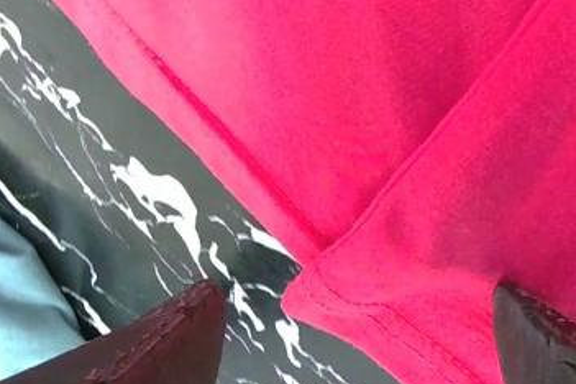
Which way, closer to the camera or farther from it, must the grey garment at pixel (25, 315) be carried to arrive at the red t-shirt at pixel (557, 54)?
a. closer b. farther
a
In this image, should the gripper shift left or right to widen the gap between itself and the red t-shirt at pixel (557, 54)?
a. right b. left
b
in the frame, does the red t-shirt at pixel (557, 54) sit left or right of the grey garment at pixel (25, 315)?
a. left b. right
b
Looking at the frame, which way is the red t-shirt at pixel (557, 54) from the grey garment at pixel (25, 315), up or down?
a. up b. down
a
